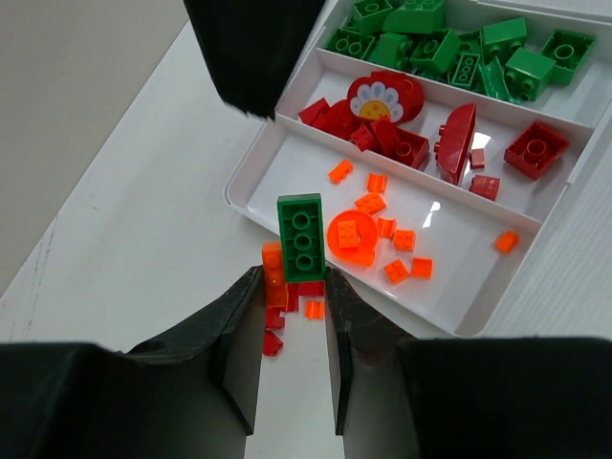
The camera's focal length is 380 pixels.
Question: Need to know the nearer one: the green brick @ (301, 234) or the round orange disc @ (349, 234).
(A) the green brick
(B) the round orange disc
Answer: (A) the green brick

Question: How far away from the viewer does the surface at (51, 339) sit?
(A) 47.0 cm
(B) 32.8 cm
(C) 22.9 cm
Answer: (A) 47.0 cm

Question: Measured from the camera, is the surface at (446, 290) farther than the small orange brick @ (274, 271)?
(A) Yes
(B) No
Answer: (A) Yes

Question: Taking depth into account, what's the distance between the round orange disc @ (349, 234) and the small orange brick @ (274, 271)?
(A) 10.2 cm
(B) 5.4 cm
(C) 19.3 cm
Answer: (C) 19.3 cm

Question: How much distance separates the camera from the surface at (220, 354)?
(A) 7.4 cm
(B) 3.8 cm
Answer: (A) 7.4 cm

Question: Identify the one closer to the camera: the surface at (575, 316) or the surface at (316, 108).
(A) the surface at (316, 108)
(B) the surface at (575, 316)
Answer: (B) the surface at (575, 316)

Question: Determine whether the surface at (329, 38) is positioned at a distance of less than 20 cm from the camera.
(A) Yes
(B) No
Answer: (B) No

